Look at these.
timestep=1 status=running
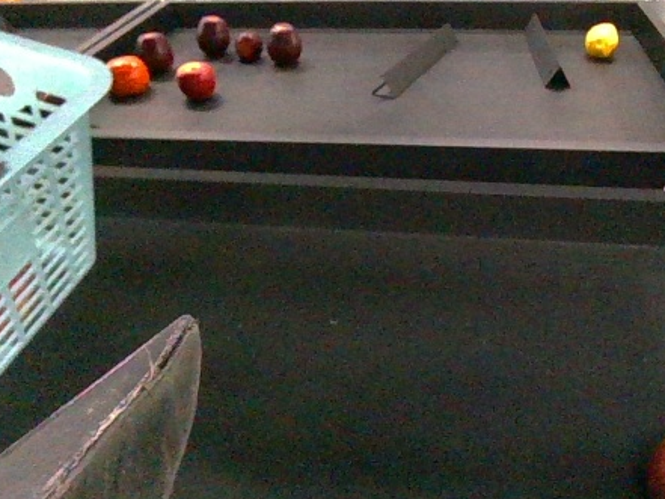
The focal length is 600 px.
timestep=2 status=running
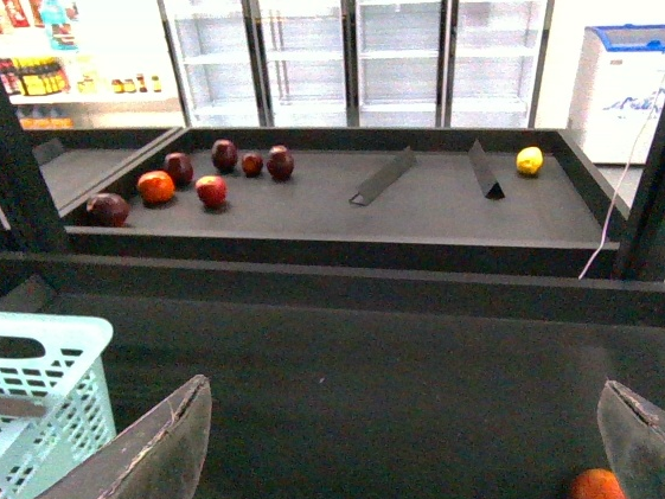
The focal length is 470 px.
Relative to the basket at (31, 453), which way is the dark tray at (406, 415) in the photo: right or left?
right
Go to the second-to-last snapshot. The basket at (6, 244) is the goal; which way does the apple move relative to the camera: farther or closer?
closer
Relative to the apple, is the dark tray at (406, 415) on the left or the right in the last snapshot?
right
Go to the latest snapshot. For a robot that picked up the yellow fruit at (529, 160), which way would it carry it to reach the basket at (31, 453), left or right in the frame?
left
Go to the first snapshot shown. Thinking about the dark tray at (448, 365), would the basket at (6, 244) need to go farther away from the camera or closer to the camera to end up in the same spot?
farther
